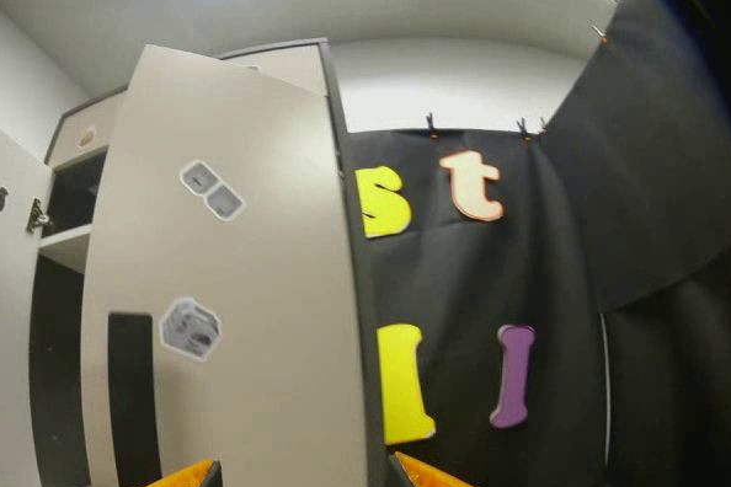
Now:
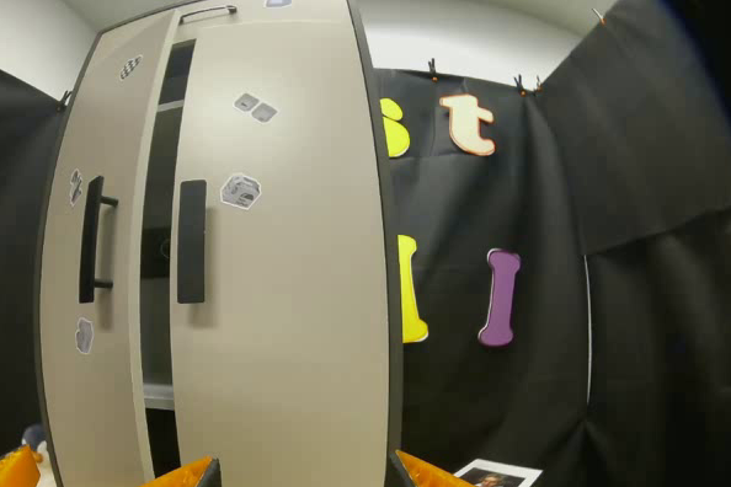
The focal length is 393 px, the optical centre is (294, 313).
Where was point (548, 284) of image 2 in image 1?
[562, 352]
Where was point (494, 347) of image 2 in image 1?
[506, 428]
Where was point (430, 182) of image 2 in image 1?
[434, 259]
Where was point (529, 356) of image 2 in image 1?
[544, 428]
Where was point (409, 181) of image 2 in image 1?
[410, 260]
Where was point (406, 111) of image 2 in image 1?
[405, 179]
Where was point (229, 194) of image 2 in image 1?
[183, 336]
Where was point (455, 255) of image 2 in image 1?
[464, 339]
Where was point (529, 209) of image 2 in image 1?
[541, 272]
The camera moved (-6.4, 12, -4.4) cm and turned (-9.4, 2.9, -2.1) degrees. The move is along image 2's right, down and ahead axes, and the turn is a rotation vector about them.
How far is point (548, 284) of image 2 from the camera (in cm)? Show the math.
In image 1: (562, 352)
Lens distortion: too large to triangulate
Depth by eye ≈ 126.6 cm
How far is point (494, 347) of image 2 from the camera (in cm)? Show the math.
In image 1: (506, 428)
Lens distortion: too large to triangulate
Depth by eye ≈ 126.0 cm
